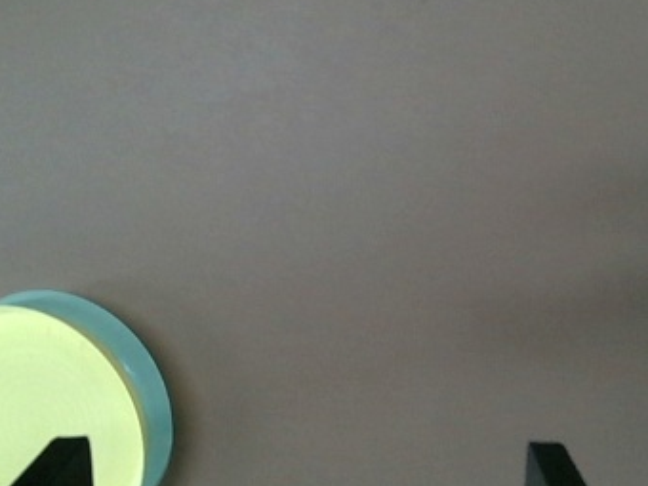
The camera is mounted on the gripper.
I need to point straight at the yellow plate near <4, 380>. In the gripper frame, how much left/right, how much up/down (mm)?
Left by 244 mm / down by 116 mm.
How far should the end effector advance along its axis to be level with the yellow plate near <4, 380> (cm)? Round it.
35 cm.
